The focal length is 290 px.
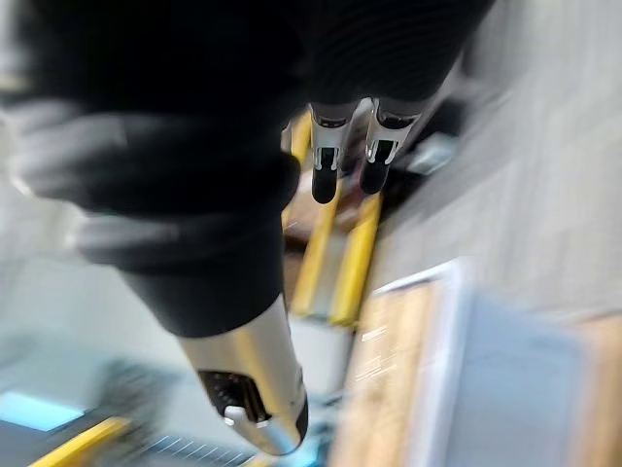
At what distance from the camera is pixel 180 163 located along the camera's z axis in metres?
0.05

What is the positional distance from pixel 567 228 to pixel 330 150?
0.98m

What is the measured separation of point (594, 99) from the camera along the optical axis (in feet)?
2.68

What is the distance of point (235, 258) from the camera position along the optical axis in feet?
0.23

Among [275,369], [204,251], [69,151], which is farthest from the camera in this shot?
[275,369]

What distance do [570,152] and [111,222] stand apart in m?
1.19

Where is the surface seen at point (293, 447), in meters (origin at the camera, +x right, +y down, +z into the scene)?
(-0.006, 0.119, 0.173)

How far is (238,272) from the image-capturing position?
0.242 feet

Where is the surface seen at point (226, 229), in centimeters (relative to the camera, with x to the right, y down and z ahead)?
(-1.6, -0.3, 6.1)

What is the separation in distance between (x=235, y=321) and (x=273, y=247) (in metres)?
0.03

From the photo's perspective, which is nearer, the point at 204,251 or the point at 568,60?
the point at 204,251

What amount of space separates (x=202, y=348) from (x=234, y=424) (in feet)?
0.17

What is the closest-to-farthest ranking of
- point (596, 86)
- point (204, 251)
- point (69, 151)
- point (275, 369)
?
point (69, 151)
point (204, 251)
point (275, 369)
point (596, 86)

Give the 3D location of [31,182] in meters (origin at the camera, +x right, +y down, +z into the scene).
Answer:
(-0.048, -0.011, 0.051)

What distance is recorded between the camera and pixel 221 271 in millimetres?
73

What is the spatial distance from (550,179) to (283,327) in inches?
45.87

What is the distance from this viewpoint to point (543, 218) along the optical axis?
36.46 inches

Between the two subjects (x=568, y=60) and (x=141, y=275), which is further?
(x=568, y=60)

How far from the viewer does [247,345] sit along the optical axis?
0.311 ft

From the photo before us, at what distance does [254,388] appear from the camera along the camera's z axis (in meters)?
0.11

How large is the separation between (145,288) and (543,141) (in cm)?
129.7

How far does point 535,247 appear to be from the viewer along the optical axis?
3.053 feet

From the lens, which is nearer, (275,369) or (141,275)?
(141,275)
